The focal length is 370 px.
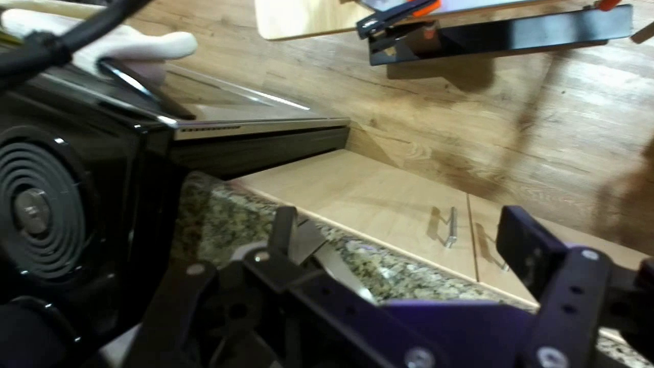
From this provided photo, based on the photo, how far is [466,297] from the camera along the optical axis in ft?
1.456

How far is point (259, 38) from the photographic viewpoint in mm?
1277

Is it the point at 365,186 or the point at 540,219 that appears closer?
the point at 365,186

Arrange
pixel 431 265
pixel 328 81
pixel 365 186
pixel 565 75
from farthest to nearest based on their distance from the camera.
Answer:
pixel 328 81 > pixel 565 75 > pixel 365 186 > pixel 431 265

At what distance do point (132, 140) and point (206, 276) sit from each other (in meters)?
0.395

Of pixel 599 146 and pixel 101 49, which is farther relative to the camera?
pixel 599 146

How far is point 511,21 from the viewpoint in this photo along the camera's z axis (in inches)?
36.92

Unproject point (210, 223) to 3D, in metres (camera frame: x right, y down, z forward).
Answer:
(-0.160, 0.051, 0.502)

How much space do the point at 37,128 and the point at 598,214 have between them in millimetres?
1273

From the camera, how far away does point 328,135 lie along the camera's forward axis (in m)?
1.018

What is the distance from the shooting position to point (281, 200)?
1.811ft

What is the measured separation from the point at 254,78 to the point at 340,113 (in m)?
0.336

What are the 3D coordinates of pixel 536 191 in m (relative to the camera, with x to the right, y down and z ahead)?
(0.602, 0.018, 1.093)

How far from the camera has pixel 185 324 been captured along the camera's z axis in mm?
88

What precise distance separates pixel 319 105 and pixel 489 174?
1.897 feet

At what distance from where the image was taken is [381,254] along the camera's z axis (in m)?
0.459

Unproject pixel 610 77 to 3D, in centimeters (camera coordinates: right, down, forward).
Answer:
(73.4, -28.2, 98.2)

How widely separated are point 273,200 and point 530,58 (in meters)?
0.883

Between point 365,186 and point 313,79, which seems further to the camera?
point 313,79

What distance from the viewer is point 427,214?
74.0 cm

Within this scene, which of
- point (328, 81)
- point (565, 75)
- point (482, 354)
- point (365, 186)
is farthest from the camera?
point (328, 81)

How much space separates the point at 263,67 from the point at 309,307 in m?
1.300

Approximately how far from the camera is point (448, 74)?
1108 mm
